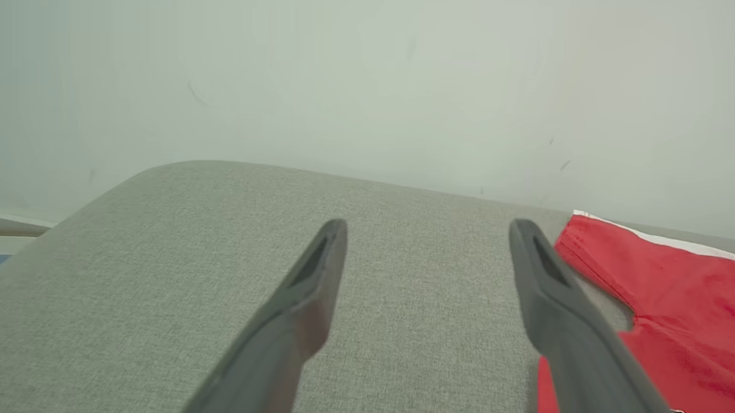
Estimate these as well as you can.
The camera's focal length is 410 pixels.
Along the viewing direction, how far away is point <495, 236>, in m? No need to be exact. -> 0.37 meters
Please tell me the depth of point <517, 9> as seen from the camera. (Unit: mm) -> 489 millimeters
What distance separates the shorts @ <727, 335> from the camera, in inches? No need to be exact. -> 10 inches
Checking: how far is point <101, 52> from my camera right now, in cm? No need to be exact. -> 60 centimeters
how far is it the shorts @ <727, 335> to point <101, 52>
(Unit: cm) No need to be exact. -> 77 centimeters
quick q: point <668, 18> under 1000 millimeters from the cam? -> yes
